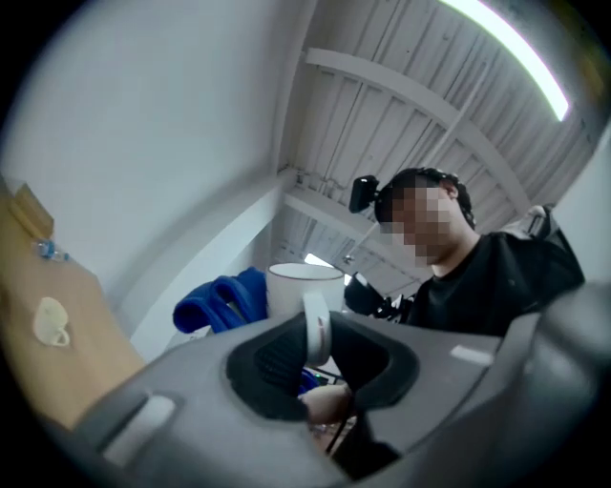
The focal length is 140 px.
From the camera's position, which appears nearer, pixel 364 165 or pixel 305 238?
pixel 364 165

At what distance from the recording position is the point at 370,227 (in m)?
1.82

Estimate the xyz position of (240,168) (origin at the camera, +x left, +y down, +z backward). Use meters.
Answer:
(0.620, -0.684, -1.152)

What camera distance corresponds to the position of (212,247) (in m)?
1.01

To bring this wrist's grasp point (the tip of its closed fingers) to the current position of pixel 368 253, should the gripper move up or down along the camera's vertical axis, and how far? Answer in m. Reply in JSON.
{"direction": "down", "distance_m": 0.122}

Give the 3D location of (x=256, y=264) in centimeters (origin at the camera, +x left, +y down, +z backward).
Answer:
(103.2, 43.2, -274.8)

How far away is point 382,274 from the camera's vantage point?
8.557 feet

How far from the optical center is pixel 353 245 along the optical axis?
237.5cm

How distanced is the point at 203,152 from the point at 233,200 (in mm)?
536

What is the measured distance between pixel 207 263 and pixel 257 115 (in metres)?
1.30

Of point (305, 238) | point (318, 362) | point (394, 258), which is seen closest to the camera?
point (318, 362)

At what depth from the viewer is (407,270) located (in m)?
2.26

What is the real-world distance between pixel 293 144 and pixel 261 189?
2.205ft

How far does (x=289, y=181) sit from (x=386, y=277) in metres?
2.48

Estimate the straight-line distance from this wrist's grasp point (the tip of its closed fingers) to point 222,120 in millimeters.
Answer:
1221

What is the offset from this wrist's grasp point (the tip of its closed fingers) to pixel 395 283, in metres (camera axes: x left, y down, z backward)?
(-1.795, 0.788, -2.525)

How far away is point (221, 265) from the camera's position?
1234mm

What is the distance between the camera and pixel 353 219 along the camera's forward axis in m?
1.82

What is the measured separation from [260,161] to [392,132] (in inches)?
54.43

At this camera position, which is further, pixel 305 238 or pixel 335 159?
pixel 305 238

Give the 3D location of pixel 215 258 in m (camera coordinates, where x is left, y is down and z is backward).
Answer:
(0.793, 0.136, -1.099)

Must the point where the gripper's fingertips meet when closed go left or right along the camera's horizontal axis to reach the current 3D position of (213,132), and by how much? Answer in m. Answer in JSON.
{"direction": "left", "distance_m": 0.641}

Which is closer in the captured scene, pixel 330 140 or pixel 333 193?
pixel 330 140

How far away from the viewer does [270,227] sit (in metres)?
2.48

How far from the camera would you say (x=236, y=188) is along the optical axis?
125.6cm

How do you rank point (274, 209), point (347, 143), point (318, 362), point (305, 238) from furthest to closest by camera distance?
point (305, 238) → point (274, 209) → point (347, 143) → point (318, 362)

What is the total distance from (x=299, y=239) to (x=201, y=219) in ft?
6.52
